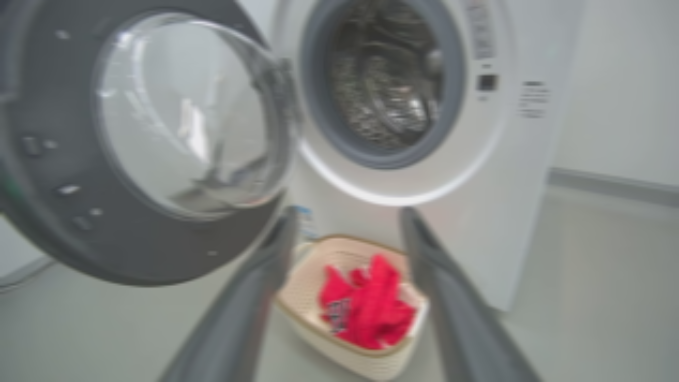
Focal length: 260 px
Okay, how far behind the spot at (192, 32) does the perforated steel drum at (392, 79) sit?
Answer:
51.0 centimetres
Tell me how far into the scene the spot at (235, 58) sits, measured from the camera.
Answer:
36.3 centimetres
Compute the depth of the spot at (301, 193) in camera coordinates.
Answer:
72.4 centimetres
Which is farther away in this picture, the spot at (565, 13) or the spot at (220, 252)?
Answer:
the spot at (220, 252)
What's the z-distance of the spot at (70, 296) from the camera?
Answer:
79.0 centimetres
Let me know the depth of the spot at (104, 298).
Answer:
76.4 centimetres
